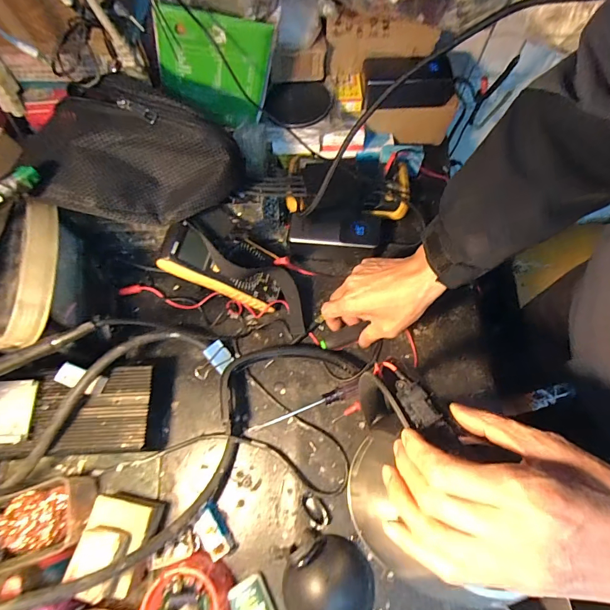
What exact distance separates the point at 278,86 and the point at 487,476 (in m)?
0.56

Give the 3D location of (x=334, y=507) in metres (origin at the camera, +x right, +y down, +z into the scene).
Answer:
(0.035, 0.239, 0.421)

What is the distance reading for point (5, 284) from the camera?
350 mm

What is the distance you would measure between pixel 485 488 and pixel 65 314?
0.47 m

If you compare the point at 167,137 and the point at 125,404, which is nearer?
the point at 167,137

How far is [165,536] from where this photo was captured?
0.37m

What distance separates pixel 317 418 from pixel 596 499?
12.17 inches

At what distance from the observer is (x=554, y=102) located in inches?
11.67

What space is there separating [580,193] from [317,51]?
1.271ft

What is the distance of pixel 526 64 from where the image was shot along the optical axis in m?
0.64

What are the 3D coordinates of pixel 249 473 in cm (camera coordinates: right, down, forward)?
(-6.8, 20.7, 43.9)

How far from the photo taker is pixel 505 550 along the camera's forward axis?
192mm

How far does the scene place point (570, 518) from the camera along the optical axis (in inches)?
7.16

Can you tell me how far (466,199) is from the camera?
34.5 cm

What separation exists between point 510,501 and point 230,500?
1.105 feet

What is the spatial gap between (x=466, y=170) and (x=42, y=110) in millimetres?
586

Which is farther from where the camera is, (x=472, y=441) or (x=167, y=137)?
(x=167, y=137)

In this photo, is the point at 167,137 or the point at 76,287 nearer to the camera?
the point at 167,137

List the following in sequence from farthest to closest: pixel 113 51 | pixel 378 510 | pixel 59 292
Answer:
pixel 59 292 → pixel 113 51 → pixel 378 510

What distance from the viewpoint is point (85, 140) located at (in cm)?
35.0

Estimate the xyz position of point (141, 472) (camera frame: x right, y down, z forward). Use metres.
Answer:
(-0.203, 0.208, 0.442)

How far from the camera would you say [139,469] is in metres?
0.44

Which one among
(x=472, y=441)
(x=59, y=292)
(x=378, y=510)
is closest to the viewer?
(x=472, y=441)
